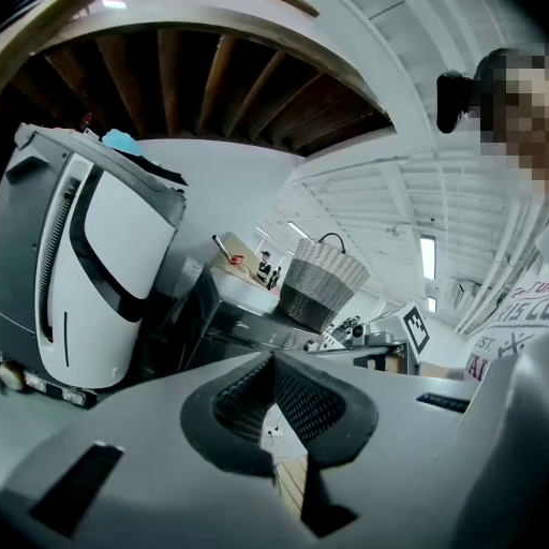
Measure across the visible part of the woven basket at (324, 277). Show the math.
True size ≈ 35.4 cm
Edge pixels: (293, 258), (345, 302)
Apparent size = sqrt((345 - 293)^2 + (302 - 258)^2) = 68 px
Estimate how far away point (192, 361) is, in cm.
46.8
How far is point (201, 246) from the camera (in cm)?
164.9
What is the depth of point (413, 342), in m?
0.141
